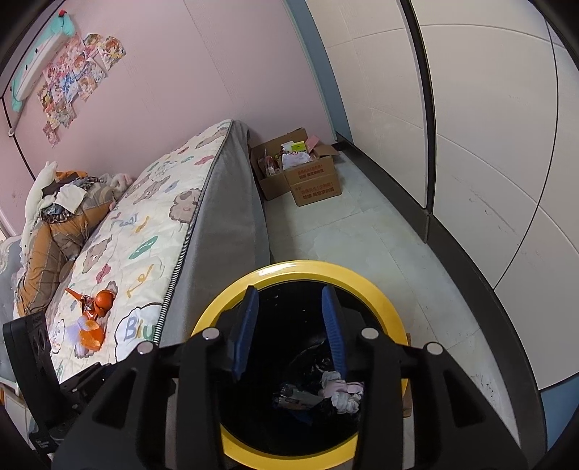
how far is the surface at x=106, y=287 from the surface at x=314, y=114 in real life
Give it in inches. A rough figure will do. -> 64
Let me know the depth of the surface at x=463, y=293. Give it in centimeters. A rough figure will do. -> 59
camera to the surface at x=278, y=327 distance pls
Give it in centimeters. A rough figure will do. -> 37
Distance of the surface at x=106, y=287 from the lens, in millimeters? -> 400
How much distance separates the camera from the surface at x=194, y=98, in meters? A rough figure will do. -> 1.26
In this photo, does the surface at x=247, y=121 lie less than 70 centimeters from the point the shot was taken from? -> No
